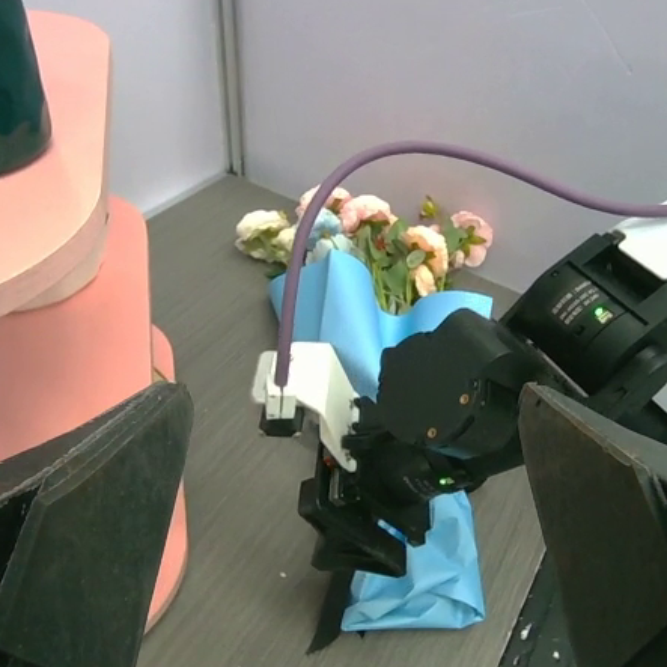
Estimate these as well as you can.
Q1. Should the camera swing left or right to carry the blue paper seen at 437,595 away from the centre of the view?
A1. left

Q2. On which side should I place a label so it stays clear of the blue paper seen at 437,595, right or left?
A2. left

